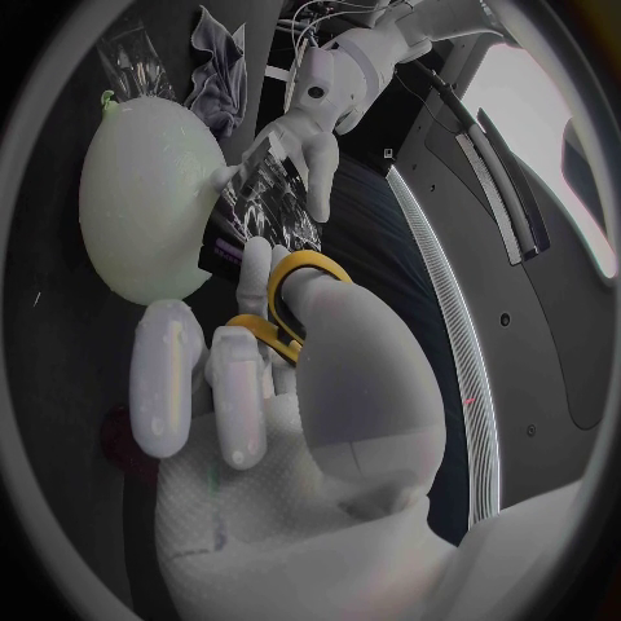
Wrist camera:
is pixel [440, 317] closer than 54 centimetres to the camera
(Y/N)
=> N
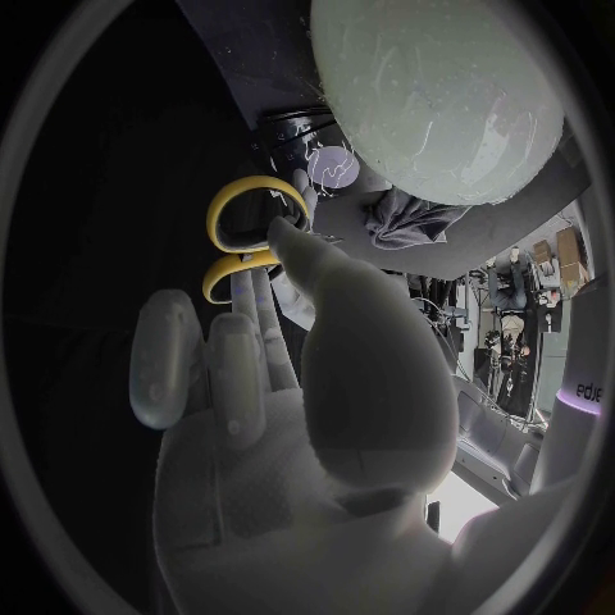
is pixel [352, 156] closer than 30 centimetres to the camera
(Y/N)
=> Y
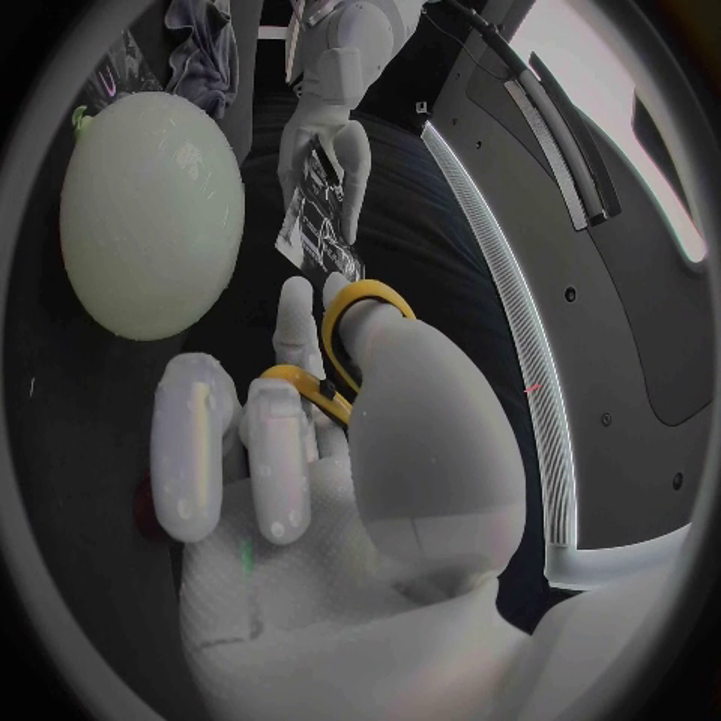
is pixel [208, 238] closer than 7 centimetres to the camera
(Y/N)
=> N
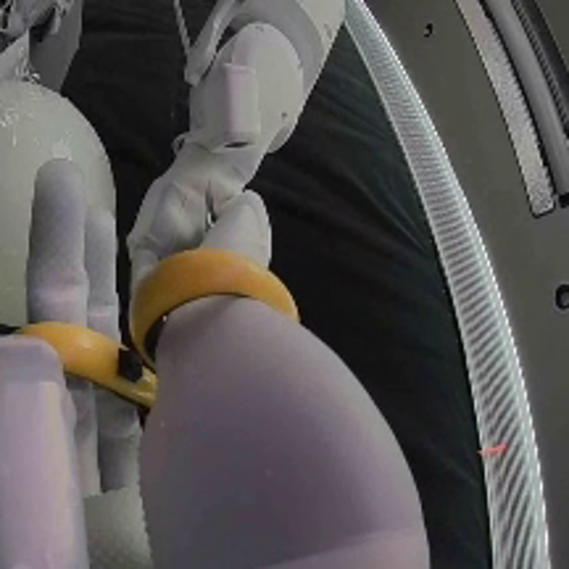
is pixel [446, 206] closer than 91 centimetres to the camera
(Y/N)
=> N
